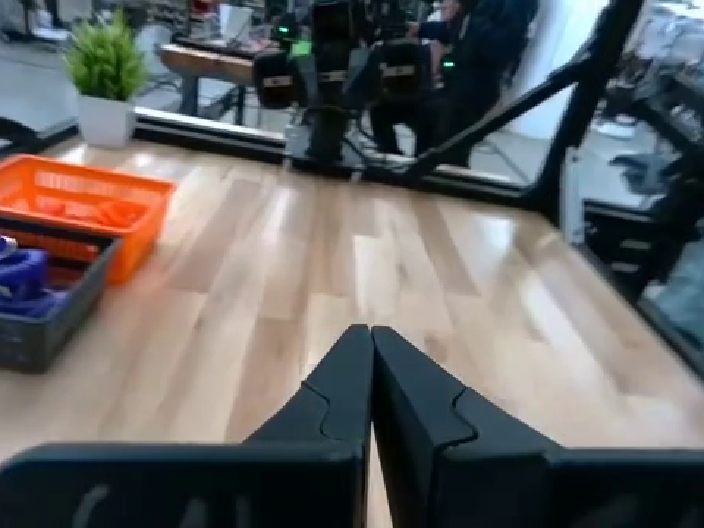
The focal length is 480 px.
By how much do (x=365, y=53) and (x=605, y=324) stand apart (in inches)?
15.23

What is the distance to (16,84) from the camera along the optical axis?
11.893 feet

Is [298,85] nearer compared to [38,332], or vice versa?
[38,332]

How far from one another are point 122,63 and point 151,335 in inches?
17.33

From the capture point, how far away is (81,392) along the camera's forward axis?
283mm

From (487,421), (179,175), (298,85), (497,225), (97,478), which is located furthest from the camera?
(497,225)

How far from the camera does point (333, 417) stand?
64 millimetres

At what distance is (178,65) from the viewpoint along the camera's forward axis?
1605 mm

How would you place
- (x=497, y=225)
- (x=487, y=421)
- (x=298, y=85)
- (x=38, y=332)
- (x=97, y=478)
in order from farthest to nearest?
1. (x=497, y=225)
2. (x=298, y=85)
3. (x=38, y=332)
4. (x=487, y=421)
5. (x=97, y=478)

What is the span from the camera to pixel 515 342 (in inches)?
17.09

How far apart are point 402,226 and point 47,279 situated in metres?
0.407

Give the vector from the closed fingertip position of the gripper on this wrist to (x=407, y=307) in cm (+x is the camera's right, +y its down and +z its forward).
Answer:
(4.5, 2.0, 33.8)

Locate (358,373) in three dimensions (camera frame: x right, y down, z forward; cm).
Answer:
(0.1, 1.8, 8.0)

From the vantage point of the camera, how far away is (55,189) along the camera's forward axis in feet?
1.463

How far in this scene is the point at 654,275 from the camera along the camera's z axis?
81.6cm

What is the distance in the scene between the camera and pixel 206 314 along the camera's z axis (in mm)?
376

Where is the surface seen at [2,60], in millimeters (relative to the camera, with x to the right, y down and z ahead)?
(-3143, -1825, 4117)

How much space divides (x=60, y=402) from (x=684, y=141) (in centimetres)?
86.6

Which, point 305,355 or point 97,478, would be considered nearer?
point 97,478

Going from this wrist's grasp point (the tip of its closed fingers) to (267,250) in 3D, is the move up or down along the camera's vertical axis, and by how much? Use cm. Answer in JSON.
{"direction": "up", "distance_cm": 3.4}

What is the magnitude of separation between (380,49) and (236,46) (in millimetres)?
1532

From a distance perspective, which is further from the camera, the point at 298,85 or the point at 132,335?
the point at 298,85

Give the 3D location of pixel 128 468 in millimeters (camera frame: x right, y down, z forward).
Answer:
(-16, 15, 34)

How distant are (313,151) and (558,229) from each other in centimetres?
39.4

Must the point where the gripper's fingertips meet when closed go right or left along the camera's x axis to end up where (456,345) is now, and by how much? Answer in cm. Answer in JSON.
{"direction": "right", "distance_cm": 8.4}

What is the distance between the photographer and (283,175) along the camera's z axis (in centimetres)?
69.7

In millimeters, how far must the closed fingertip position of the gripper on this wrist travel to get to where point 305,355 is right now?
257
